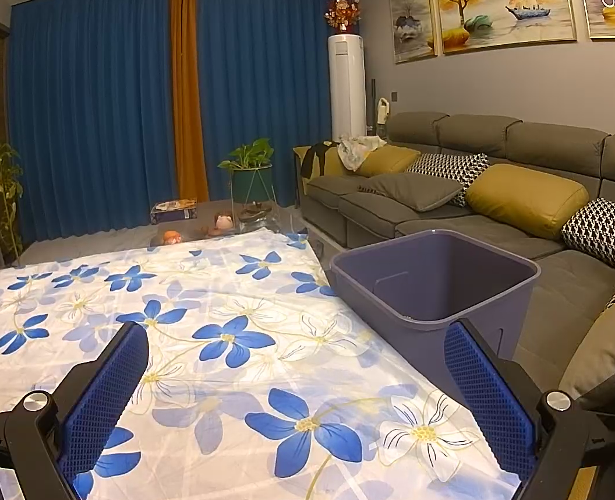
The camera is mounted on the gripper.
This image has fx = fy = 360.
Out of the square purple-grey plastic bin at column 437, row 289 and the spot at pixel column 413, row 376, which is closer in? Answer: The spot at pixel column 413, row 376
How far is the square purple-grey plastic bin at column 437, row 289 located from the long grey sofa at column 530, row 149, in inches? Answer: 62.8 inches
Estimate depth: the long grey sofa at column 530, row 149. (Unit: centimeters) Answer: 167.5 centimeters
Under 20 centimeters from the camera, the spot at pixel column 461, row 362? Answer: Yes
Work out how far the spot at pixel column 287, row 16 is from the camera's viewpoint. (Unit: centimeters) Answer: 305.4 centimeters
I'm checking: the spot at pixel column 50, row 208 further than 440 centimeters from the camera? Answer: No
